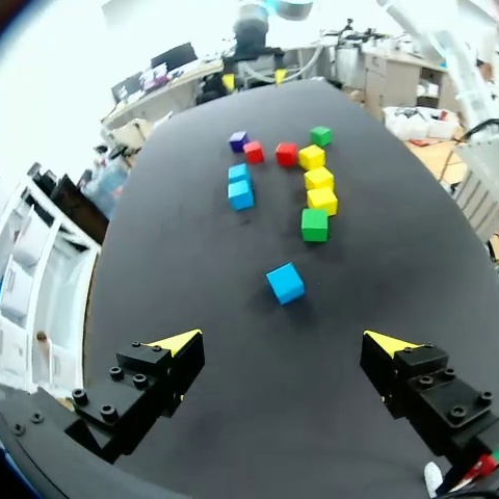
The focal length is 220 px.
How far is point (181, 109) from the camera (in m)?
2.44
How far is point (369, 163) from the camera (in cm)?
34.9
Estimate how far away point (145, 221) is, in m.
0.36
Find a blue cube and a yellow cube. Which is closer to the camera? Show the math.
Blue cube: pixel (286, 283), depth ≈ 22.9 cm
Yellow cube: pixel (323, 198), depth ≈ 27.9 cm
Compare the depths: 22.9 < 27.9
Closer to the camera: blue cube
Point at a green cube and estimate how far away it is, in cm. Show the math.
Position in the image: (314, 218)
Edge pixels: (314, 209), (314, 241)
Apparent size = 241 - 209 = 32 px
Physical size ≈ 4.1 cm
Depth = focal length × physical size / apparent size = 220 × 4.1 / 32 = 28.2 cm
